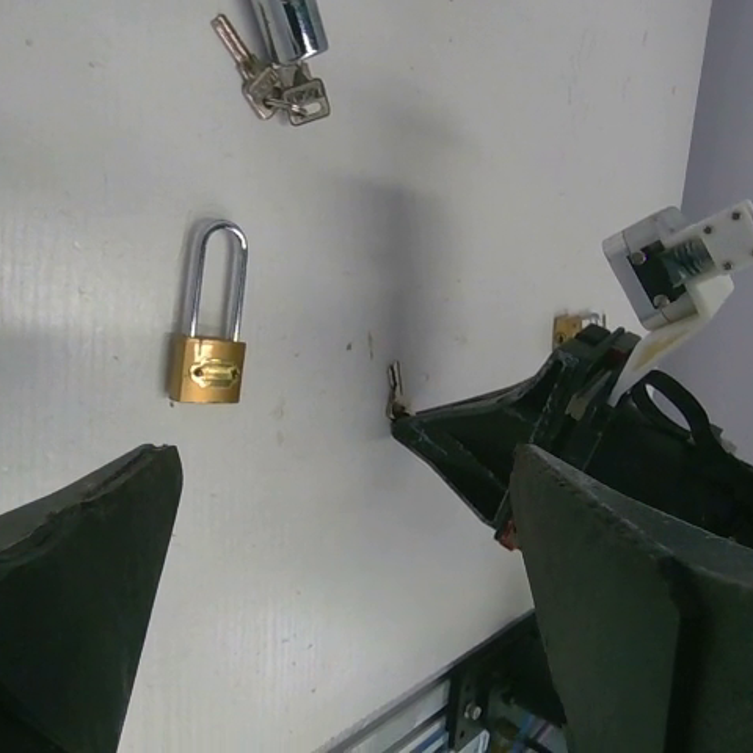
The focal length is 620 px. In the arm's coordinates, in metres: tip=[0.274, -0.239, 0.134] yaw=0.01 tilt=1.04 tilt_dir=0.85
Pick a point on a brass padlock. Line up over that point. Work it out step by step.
Brass padlock: at (209, 364)
Where the gripper would land: (110, 394)
Error right in the image ≈ 0.035 m
Error up in the image ≈ 0.009 m
Image right, in the arm's axes = (cos(yaw), sin(yaw)) = (cos(0.01), sin(0.01)) = (1.000, 0.010)
Image up, in the arm's axes = (-sin(yaw), cos(yaw)) = (-0.010, 1.000)
Move = error right × image right + error up × image up = 0.035 × (1.000, 0.010) + 0.009 × (-0.010, 1.000) = (0.035, 0.009) m
Goal = tip + move = (0.274, -0.239) + (0.035, 0.009) = (0.309, -0.230) m
Length of the move = √(0.035² + 0.009²) = 0.036 m
Lined up before moving (within 0.02 m)? 0.036 ≥ 0.02, so no
